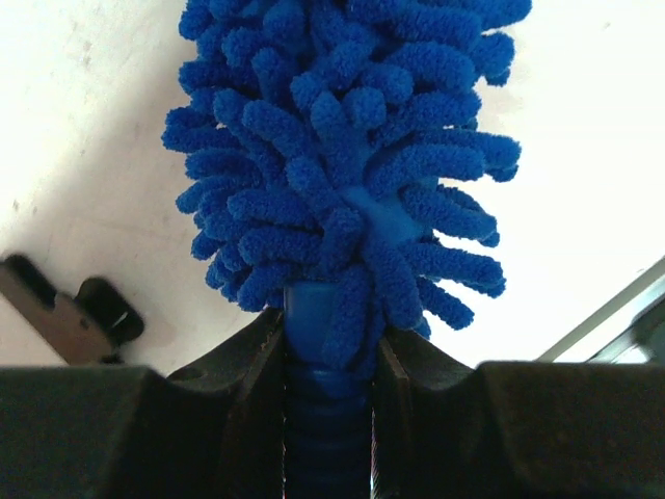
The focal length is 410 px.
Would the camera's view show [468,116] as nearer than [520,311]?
Yes

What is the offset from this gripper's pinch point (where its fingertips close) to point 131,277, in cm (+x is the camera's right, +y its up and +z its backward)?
(-9.4, 0.5, -4.5)

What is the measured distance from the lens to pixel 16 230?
0.633ft

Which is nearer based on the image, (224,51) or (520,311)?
(224,51)

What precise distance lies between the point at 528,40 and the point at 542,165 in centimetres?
5.3

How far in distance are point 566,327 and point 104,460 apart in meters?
0.20

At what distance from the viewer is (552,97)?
174 millimetres

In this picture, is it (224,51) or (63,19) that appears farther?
(63,19)

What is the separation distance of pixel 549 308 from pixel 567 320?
0.43 inches

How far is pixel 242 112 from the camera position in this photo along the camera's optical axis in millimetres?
105

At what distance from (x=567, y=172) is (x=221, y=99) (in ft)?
0.50

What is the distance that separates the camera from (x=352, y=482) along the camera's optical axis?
10.2 cm

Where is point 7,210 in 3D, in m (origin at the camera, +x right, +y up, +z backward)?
(-0.154, 0.018, -0.192)

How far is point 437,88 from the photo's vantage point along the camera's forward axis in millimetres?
99

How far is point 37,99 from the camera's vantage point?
0.18 metres

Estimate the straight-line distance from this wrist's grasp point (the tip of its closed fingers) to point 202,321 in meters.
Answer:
0.08

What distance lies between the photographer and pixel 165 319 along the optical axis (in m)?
0.20

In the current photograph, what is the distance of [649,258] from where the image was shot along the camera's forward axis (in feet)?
0.60

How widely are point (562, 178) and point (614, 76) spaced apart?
47 mm

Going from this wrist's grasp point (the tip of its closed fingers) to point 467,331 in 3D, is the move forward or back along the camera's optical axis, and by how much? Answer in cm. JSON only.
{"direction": "forward", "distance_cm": 4.1}

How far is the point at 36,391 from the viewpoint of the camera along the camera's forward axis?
1.27 inches

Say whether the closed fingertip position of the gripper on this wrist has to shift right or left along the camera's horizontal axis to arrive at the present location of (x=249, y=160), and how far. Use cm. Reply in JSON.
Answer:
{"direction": "left", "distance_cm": 2.1}

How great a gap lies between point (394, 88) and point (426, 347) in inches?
2.36

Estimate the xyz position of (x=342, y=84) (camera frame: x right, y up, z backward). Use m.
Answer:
(0.002, 0.039, -0.098)

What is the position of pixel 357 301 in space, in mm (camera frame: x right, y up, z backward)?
(6, -13, -101)
